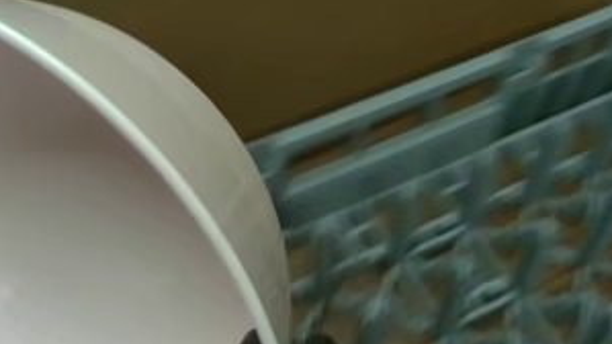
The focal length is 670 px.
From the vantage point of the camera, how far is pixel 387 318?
399mm

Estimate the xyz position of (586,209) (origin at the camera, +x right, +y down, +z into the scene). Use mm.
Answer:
(178, 24, 431)

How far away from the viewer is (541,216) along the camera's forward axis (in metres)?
0.43

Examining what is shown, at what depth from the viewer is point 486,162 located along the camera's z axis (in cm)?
44.5

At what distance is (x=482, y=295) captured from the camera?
40.7 cm

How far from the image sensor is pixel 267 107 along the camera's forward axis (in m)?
0.43

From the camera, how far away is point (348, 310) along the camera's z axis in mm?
400

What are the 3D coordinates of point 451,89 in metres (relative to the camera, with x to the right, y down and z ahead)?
(0.089, -0.052, 0.411)

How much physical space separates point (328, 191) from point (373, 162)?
0.03 metres

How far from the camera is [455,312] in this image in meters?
0.40

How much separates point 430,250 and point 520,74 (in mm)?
128

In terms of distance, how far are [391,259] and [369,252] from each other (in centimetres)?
1.4

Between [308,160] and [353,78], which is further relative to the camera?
[353,78]

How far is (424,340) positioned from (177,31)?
22.4cm

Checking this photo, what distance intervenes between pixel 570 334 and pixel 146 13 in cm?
29.5

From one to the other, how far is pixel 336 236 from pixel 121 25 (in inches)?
7.45

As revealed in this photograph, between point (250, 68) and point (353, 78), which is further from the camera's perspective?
point (353, 78)

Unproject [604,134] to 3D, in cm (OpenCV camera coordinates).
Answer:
(20.4, -2.6, 45.8)

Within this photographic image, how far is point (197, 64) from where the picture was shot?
37.7 cm

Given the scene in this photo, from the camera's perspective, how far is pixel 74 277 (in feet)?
0.43
